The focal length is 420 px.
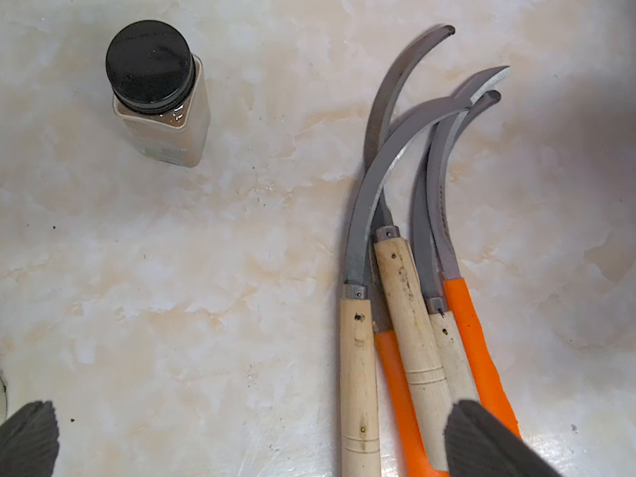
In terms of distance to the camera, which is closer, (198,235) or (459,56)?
(198,235)

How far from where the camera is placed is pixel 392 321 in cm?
28.7

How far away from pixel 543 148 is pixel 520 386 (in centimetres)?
16.1

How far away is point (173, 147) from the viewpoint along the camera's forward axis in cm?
23.9

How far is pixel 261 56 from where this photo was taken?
0.303 m

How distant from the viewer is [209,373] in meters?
0.274

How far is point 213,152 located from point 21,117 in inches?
5.49

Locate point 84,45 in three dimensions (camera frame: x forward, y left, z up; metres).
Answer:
(0.274, 0.173, 0.134)

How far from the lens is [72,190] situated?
0.866 feet

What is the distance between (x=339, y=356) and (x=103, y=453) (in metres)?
0.160

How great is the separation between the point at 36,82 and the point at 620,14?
1.516ft

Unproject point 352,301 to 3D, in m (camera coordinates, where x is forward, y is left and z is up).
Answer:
(0.282, -0.020, -0.036)

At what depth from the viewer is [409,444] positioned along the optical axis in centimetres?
28.4

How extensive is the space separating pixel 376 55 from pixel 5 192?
286 millimetres

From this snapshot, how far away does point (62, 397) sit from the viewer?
25.3 centimetres

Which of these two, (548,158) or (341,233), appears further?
(548,158)

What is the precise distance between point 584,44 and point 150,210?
358 mm

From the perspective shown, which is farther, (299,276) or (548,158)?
(548,158)

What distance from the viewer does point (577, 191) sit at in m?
0.344

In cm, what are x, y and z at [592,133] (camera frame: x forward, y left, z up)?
(35.2, -20.3, 7.7)

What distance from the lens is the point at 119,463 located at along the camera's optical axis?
0.257 m
